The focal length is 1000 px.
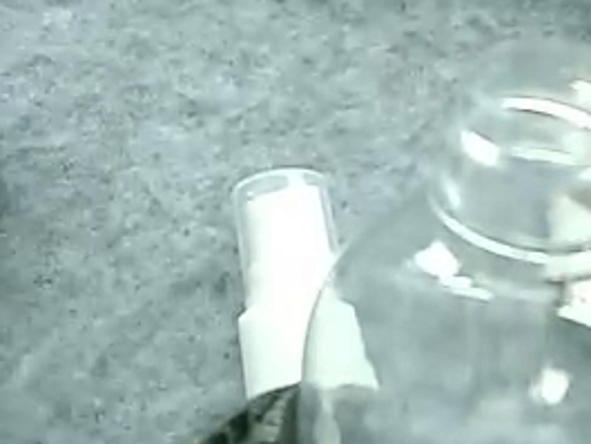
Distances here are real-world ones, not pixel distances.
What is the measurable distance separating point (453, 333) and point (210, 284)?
0.10 metres

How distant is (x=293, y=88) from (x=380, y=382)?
12.5 cm

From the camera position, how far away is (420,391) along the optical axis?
0.11m

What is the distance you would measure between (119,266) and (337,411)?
101 mm

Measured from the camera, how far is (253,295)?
7.36 inches

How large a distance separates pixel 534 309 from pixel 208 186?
0.12m

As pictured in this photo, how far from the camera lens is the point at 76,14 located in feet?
0.82

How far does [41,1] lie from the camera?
25.2 centimetres

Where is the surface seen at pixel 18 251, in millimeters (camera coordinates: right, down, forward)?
(-55, 6, 214)

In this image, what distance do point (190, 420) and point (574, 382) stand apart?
0.10 metres

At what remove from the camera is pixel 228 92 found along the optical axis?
0.754 ft

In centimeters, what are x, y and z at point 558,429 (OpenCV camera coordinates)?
(2.9, 2.3, 10.7)

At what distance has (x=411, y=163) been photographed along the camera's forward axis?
0.696ft

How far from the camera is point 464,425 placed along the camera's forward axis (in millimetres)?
110

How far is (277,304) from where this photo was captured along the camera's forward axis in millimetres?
180

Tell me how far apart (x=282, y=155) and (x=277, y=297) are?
0.05 meters

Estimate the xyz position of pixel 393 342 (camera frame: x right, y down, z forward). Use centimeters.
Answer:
(1.1, 1.4, 11.2)

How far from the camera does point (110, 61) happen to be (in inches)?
9.43

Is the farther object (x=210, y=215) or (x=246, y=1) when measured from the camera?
(x=246, y=1)
